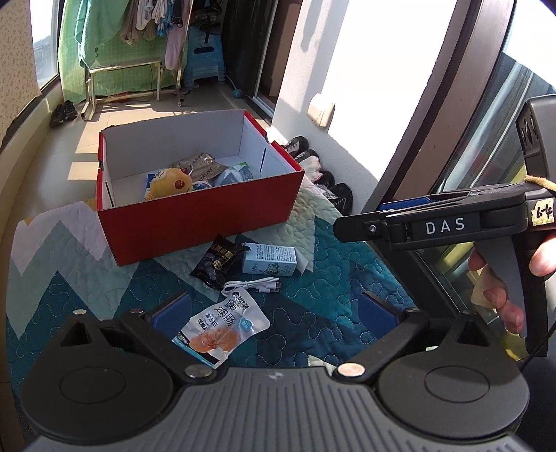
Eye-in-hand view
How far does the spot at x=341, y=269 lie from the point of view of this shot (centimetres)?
39.2 centimetres

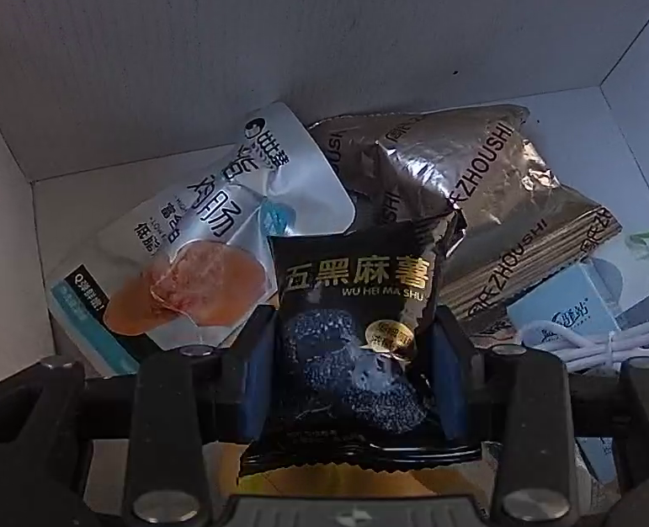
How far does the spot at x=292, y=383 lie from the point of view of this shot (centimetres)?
13.3 centimetres

